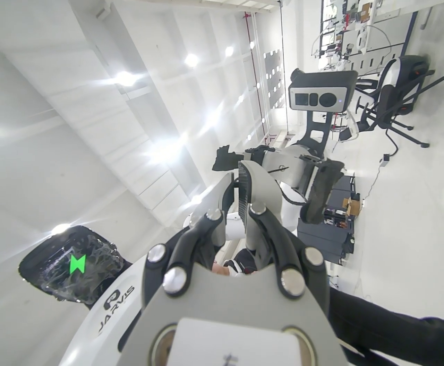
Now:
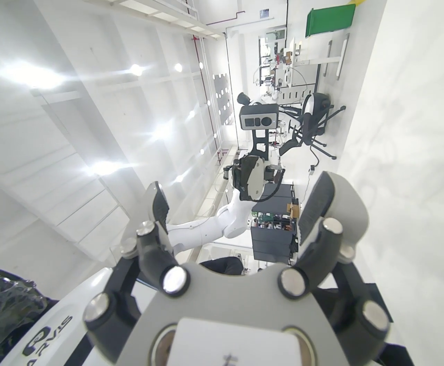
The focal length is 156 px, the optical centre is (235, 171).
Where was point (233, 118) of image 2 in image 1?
[284, 99]
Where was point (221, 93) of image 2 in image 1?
[272, 72]
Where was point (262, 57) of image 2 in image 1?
[325, 21]
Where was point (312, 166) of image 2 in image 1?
[386, 155]
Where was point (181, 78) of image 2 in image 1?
[231, 62]
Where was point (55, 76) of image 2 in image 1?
[132, 75]
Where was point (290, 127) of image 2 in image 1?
[358, 106]
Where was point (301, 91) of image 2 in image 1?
[381, 56]
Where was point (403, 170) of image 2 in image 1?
out of view
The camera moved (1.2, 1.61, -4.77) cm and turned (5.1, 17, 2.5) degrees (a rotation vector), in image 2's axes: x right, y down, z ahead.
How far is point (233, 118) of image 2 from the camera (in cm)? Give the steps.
Match in image 1: (284, 99)
Lens distortion: small
Without the rotation = (284, 99) rotated by (-5.1, -17, -2.5) degrees = (233, 117)
Parallax in y = 117 - 118 = -1 px, too small to triangulate
Estimated depth: about 653.1 cm
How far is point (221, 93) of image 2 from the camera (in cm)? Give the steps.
Match in image 1: (272, 72)
Lens distortion: small
Without the rotation = (272, 72) rotated by (-5.1, -17, -2.5) degrees = (221, 92)
Parallax in y = 92 - 93 = -1 px, too small to triangulate
Estimated depth: about 625.1 cm
